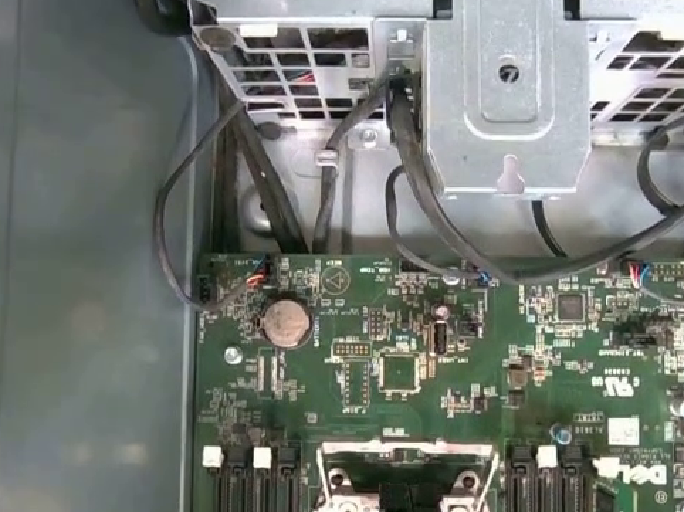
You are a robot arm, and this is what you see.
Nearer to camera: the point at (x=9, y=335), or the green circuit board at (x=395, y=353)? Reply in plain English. Out of the point at (x=9, y=335) and the green circuit board at (x=395, y=353), closest to the camera is the point at (x=9, y=335).
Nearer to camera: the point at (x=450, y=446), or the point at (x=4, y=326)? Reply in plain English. Out of the point at (x=450, y=446) and the point at (x=4, y=326), closest to the camera is the point at (x=4, y=326).
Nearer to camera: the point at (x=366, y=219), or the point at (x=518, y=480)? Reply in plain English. Out of the point at (x=366, y=219) and the point at (x=518, y=480), closest to the camera is the point at (x=518, y=480).
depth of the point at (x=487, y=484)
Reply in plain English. From where the picture was taken, the point at (x=487, y=484) is about 22.9 centimetres away.
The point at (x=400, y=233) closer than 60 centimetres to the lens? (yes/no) yes
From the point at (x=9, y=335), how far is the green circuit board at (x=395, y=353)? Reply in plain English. The point at (x=9, y=335) and the green circuit board at (x=395, y=353) sit about 15.0 centimetres from each other.
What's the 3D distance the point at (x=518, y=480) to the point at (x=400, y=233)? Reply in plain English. From the point at (x=518, y=480) to the point at (x=400, y=233) it is 11.9 centimetres.
